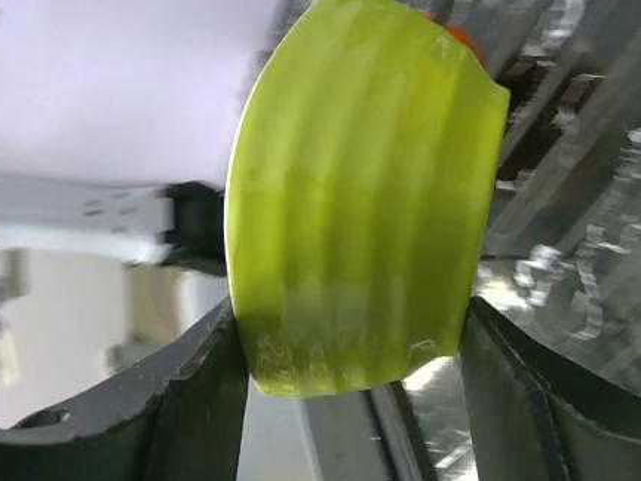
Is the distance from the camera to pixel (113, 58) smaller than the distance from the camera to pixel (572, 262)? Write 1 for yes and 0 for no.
0
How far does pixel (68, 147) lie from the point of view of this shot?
Around 88.3 centimetres
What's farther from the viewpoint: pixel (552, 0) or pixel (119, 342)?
Pixel (119, 342)
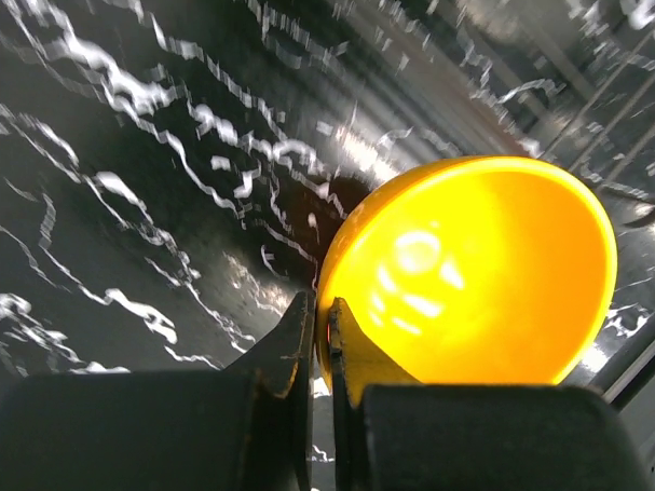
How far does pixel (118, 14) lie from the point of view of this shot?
Around 24.1 centimetres
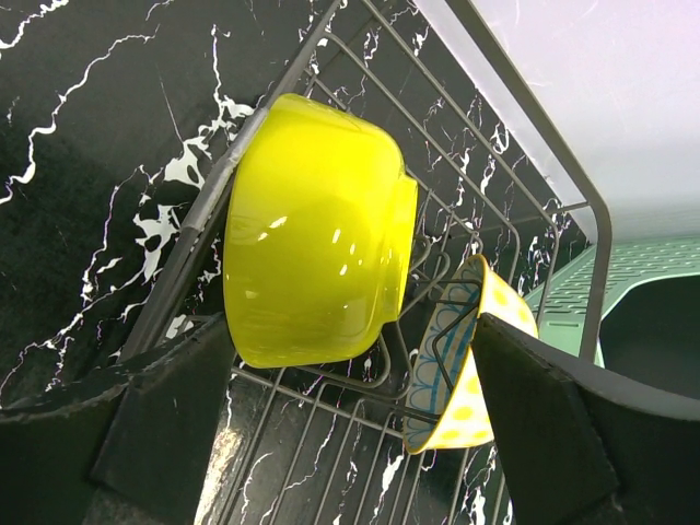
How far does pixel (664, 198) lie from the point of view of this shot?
Around 45.0 centimetres
